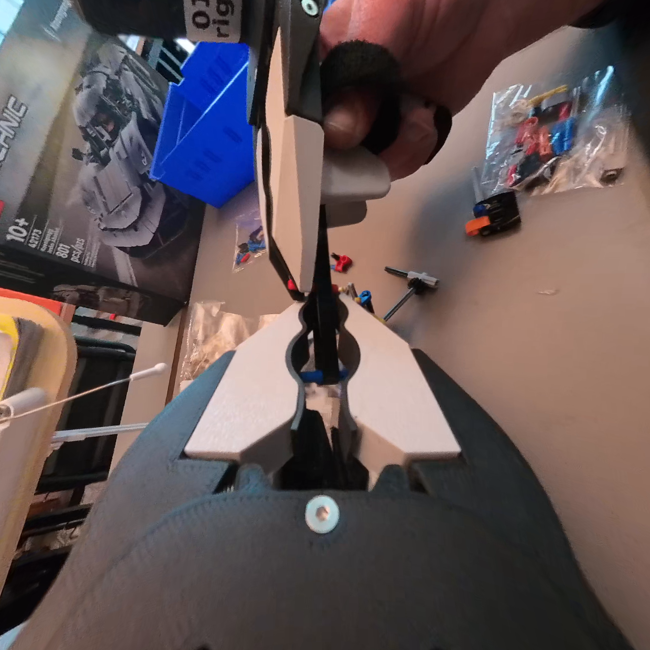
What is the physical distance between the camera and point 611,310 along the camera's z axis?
0.478 ft

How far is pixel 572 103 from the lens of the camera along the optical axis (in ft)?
0.587

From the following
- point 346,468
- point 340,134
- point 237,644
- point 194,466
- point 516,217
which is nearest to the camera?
point 237,644

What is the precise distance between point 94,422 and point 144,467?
1.303 m

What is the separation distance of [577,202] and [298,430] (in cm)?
21.3

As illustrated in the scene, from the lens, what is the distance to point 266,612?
3.9 centimetres

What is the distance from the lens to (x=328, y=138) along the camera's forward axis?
11.6 centimetres

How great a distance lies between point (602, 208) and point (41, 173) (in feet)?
1.772

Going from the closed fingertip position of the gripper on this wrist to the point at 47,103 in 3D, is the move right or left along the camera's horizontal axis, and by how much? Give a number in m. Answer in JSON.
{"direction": "left", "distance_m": 0.345}

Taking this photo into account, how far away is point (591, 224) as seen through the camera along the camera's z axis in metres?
0.160

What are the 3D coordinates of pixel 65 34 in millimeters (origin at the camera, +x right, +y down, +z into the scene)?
(-347, -388, 364)

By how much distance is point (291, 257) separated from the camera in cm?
11.3

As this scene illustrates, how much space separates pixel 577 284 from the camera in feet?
0.514

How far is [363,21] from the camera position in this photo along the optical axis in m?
0.113

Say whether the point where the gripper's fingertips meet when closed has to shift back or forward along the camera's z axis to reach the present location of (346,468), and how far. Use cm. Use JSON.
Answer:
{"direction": "forward", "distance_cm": 5.0}

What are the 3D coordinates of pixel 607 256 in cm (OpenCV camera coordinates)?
(15.7, -3.8, 15.2)

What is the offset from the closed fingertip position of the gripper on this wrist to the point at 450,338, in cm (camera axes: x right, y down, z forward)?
(8.8, 2.5, 3.9)

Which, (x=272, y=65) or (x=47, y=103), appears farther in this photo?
(x=47, y=103)

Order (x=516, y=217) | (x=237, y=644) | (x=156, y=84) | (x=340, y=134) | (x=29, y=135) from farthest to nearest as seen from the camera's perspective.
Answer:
1. (x=156, y=84)
2. (x=29, y=135)
3. (x=516, y=217)
4. (x=340, y=134)
5. (x=237, y=644)

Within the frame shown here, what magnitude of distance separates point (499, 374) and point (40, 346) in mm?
318

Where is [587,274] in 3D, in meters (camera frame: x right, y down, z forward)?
(0.149, -0.029, 0.155)

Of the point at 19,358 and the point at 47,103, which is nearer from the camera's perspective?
the point at 19,358

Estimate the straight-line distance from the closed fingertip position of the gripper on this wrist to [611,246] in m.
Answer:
0.162

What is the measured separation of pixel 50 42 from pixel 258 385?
57.3cm

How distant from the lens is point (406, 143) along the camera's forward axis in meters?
0.149

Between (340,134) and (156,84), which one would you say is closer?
(340,134)

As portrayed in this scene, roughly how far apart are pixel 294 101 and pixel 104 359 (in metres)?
1.284
